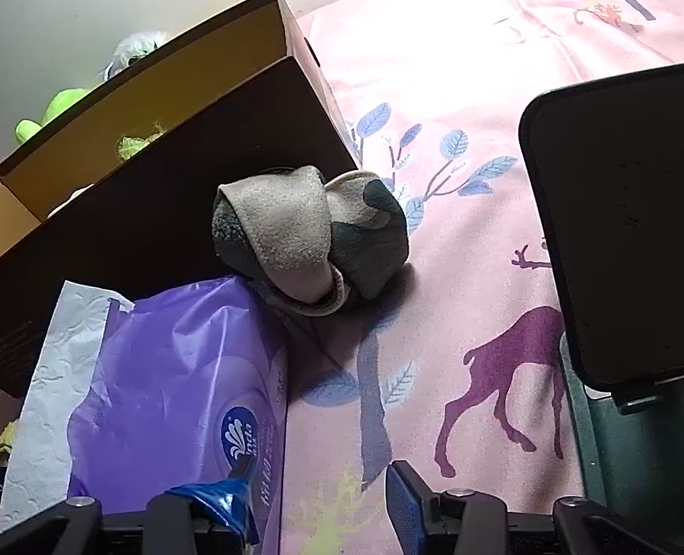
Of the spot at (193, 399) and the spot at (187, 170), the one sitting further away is the spot at (187, 170).
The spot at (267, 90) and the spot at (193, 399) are 5.8 inches apart.
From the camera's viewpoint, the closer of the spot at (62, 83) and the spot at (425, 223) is the spot at (425, 223).
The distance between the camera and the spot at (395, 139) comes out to 14.0 inches.
